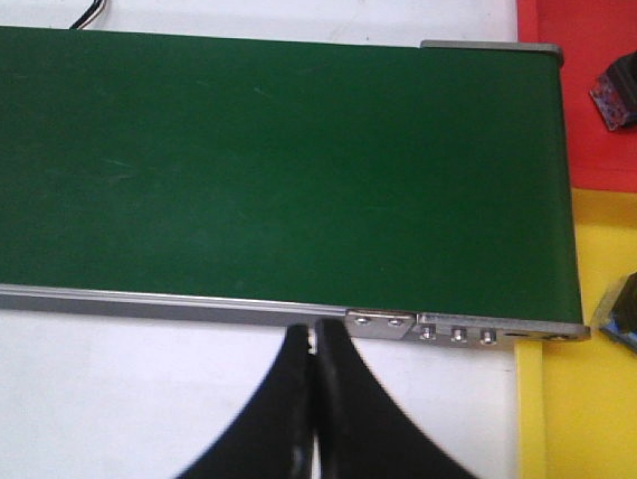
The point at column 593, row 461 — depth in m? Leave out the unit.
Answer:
0.302
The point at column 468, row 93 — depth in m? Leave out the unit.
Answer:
0.300
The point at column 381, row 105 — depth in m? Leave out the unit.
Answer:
0.298
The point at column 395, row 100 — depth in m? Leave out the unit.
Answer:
0.299
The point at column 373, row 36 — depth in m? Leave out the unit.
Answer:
0.392
